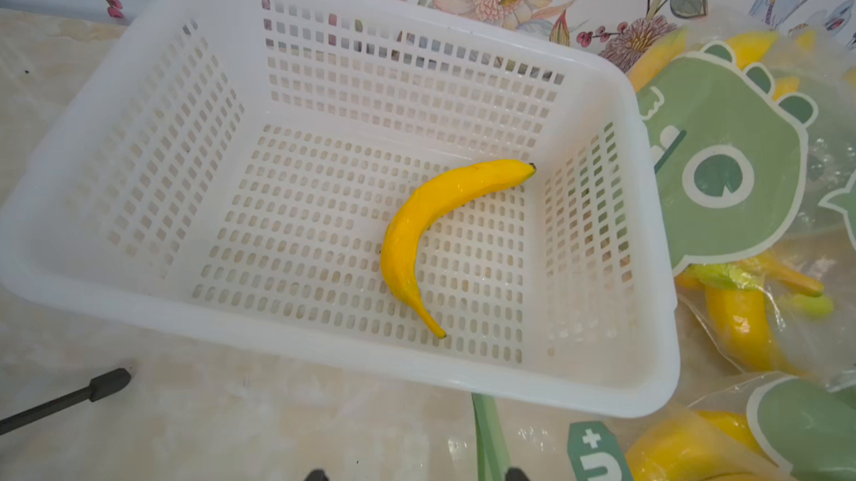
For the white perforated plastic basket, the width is 357 mm.
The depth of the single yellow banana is 289 mm.
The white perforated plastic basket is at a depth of 176 mm.
